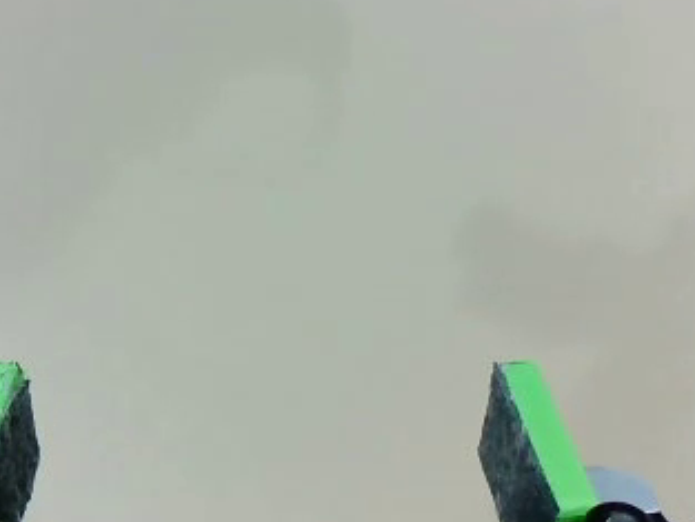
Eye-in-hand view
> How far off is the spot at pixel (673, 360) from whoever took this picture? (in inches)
13.6 in
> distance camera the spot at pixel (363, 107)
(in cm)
35.9 cm
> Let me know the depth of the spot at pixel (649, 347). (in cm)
34.7 cm
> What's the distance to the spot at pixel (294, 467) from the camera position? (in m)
0.350 m
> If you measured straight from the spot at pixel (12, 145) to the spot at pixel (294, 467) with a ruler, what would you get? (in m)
0.204 m
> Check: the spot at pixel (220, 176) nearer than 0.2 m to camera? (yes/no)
No
